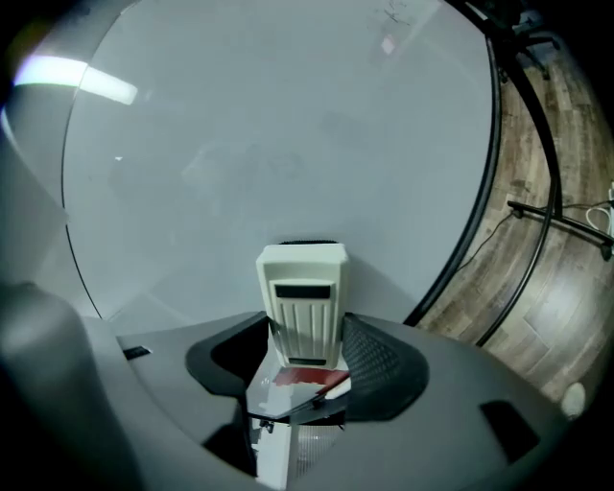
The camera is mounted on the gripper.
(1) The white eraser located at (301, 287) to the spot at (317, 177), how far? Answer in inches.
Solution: approx. 2.8 inches
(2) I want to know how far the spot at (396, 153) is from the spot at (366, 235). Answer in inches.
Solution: approx. 2.5 inches
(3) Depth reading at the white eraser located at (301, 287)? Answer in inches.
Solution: approx. 3.4 inches
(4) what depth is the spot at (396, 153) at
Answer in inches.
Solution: approx. 3.2 inches
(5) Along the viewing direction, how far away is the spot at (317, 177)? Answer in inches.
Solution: approx. 3.5 inches
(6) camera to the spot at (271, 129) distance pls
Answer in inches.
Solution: approx. 3.2 inches
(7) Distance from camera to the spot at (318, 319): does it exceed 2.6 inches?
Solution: yes
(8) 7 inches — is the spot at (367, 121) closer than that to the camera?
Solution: yes
